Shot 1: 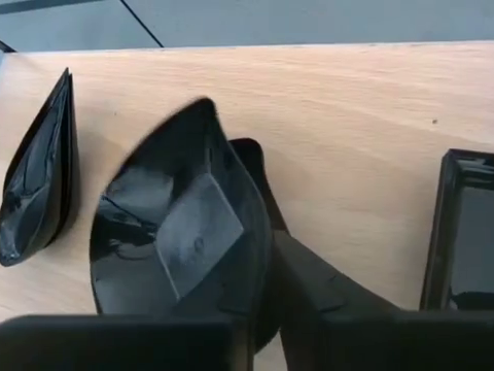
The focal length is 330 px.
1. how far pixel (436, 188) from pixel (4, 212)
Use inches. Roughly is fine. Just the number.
9
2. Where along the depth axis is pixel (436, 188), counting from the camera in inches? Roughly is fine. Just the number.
5
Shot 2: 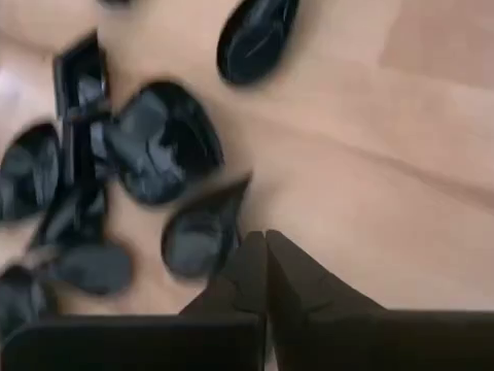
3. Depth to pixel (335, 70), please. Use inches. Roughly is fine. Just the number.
8
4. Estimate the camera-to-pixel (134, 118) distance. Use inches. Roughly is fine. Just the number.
9
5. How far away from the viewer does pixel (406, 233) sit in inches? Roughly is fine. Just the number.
7
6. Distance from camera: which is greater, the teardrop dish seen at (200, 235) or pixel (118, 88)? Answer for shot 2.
pixel (118, 88)
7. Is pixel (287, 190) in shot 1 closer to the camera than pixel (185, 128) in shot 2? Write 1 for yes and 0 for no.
1
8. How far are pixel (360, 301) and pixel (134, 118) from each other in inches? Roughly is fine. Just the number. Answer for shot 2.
8
